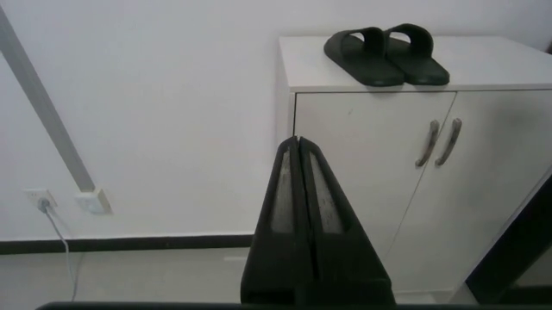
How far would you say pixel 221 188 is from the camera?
0.798 m

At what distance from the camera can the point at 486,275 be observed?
0.784 m

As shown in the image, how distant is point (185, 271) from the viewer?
88.4 cm

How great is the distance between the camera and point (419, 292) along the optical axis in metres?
0.782

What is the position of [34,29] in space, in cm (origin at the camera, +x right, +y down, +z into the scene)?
(-46.1, -25.0, 53.6)

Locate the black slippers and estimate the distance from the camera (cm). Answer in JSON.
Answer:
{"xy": [385, 52], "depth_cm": 43.3}

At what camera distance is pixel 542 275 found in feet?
2.222

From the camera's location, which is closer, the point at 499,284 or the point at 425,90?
the point at 425,90

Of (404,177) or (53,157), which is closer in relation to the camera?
(404,177)

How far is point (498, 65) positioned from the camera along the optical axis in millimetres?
455

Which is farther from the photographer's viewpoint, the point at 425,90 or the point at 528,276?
the point at 528,276

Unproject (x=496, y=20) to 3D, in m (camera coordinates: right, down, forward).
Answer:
(0.484, -0.302, 0.599)

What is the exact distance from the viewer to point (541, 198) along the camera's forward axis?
0.625m

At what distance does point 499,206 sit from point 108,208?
3.180 ft

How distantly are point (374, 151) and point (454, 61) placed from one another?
212mm

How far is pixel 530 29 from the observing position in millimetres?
618

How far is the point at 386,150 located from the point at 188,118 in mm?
451

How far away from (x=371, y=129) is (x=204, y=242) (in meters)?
0.704
